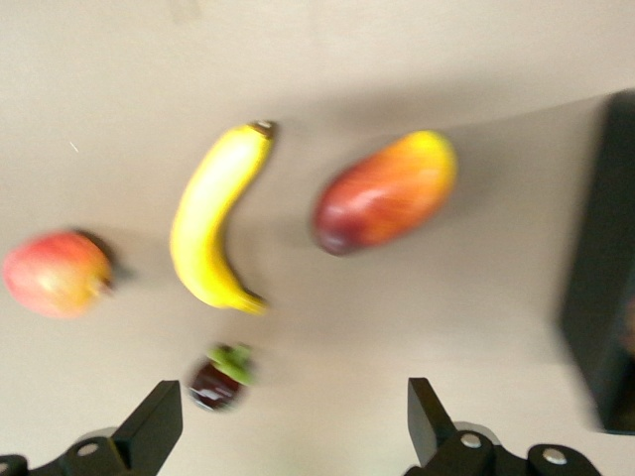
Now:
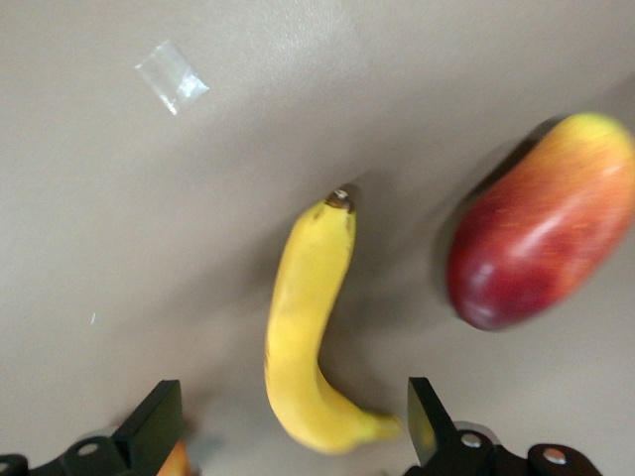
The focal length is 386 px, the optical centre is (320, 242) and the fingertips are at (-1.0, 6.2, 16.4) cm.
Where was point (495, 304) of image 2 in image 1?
[334, 236]
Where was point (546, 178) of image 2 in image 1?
[384, 161]
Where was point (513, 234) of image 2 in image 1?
[354, 189]
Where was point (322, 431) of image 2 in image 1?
[207, 290]
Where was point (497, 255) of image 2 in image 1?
[342, 200]
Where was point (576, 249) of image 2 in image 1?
[389, 214]
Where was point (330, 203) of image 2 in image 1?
[254, 127]
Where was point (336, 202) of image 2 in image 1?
[259, 128]
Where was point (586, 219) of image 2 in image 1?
[400, 197]
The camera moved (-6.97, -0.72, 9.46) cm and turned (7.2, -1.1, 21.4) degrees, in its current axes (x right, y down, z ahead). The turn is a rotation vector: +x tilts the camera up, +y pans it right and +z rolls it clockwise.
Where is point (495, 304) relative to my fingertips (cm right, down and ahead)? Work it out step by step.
Match in image 1: (334, 236)
Lens distortion: small
Without the rotation = (334, 236) rotated by (-7.2, 1.1, -21.4) degrees = (347, 277)
Disparity in x = 347 - 495 = -148 px
Pixels from centre = 347 - 320 = 27 px
Depth = (focal length * move right - pixels from centre * move ahead) / disparity = (386 * (-6.97) - 27 * 9.46) / (-148) = (-2690.42 - 255.42) / (-148) = -2945.84 / (-148) = 19.9 cm
Right of the camera = (x - centre x) * depth / focal length = (495 - 320) * 19.9 / 386 = 9.0 cm
Down from the camera = (y - centre y) * depth / focal length = (304 - 242) * 19.9 / 386 = 3.2 cm
From the fingertips = (right, down, depth) - fingertips = (9.0, 3.2, 19.9) - (-1.0, 6.2, 16.4) = (10.0, -3.0, 3.5) cm
Would the fingertips close on that exact spot? no
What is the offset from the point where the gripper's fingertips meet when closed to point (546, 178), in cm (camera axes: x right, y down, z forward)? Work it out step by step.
Match in image 1: (384, 161)
Lens distortion: small
Without the rotation = (384, 161) rotated by (-7.2, 1.1, -21.4) degrees = (365, 191)
Disparity in x = 365 - 546 = -181 px
Pixels from centre = 365 - 320 = 45 px
Depth = (focal length * move right - pixels from centre * move ahead) / disparity = (386 * (-6.97) - 45 * 9.46) / (-181) = (-2690.42 - 425.7) / (-181) = -3116.12 / (-181) = 17.2 cm
Right of the camera = (x - centre x) * depth / focal length = (546 - 320) * 17.2 / 386 = 10.1 cm
Down from the camera = (y - centre y) * depth / focal length = (178 - 242) * 17.2 / 386 = -2.9 cm
From the fingertips = (right, down, depth) - fingertips = (10.1, -2.9, 17.2) - (-1.0, 6.2, 16.4) = (11.1, -9.1, 0.8) cm
Would the fingertips close on that exact spot? no
